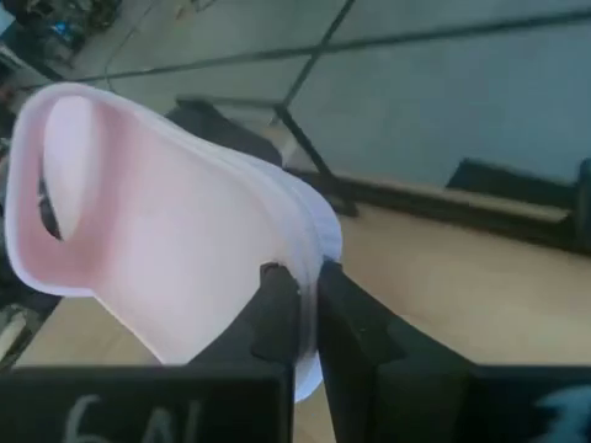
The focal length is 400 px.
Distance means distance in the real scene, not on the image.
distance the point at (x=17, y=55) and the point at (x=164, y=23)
about 159.0 cm
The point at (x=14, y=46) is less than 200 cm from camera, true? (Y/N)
N
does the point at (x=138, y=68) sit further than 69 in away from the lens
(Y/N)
Y
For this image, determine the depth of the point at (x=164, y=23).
about 420.6 cm
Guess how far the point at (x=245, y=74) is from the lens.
about 272.0 cm
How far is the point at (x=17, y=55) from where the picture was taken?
about 401.0 cm
